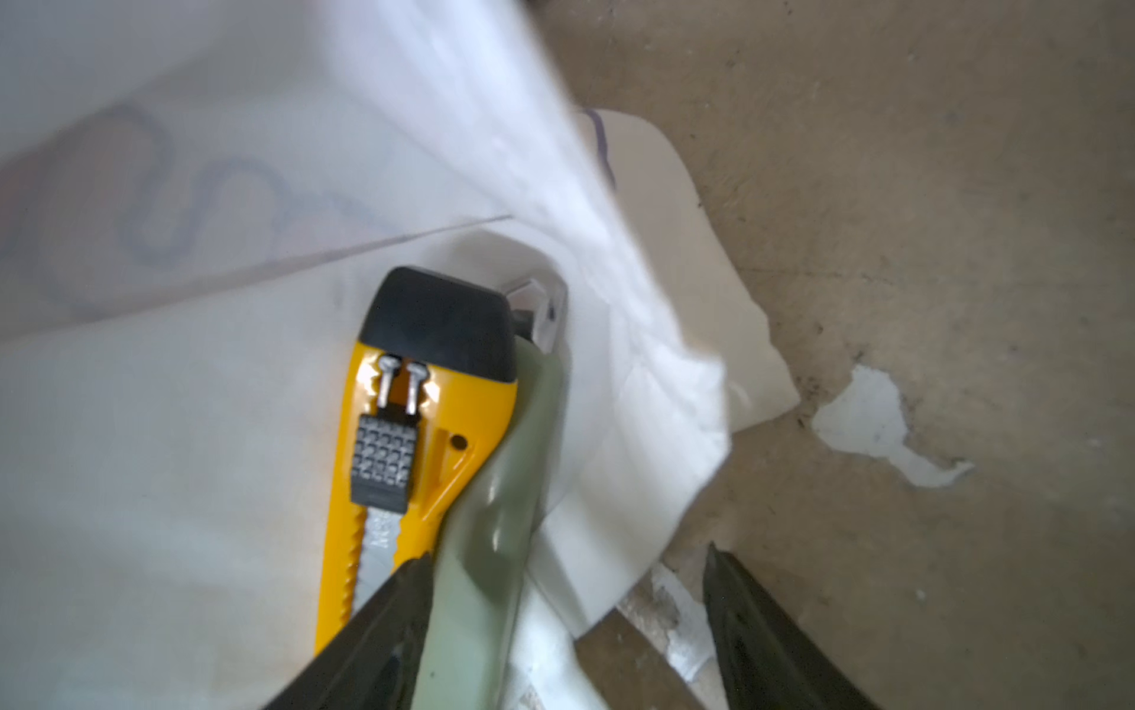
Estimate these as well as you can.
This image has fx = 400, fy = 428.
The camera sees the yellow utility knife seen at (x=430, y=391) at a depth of 3.7 inches.
